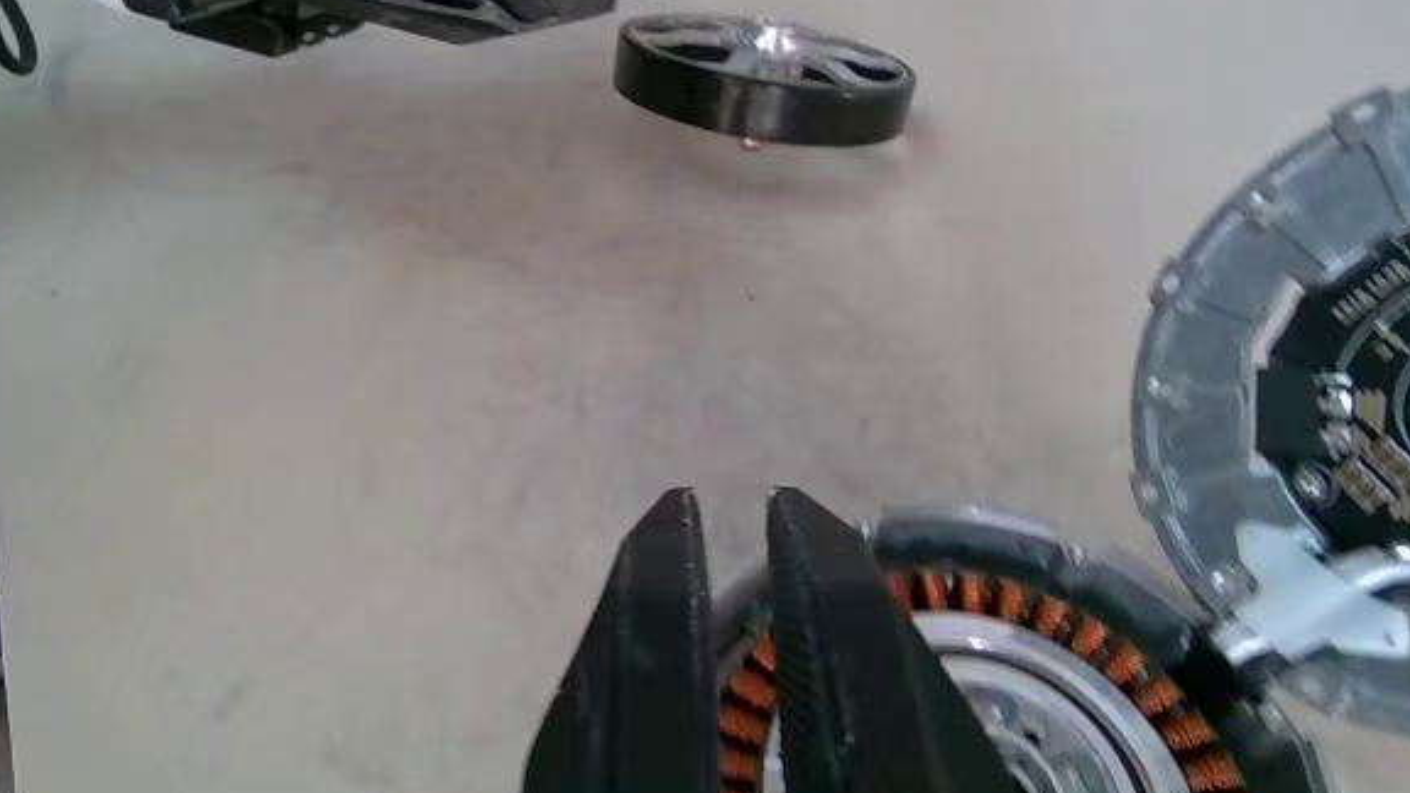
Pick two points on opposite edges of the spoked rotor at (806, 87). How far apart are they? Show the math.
Actual span ≈ 7.5 cm
Opposite edges: (616, 64), (910, 101)
Span in pixels = √((910 - 616)² + (101 - 64)²) = 296 px
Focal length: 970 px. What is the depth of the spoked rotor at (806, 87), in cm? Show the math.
Distance = focal length × actual span / span in pixels = 970 × 7.5 / 296 = 24.6 cm
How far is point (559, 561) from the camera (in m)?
0.176
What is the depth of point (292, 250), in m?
0.242
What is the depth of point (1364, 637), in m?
0.115
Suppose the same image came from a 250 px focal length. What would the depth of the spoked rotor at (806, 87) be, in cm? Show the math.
Distance = focal length × actual span / span in pixels = 250 × 7.5 / 296 = 6.3 cm
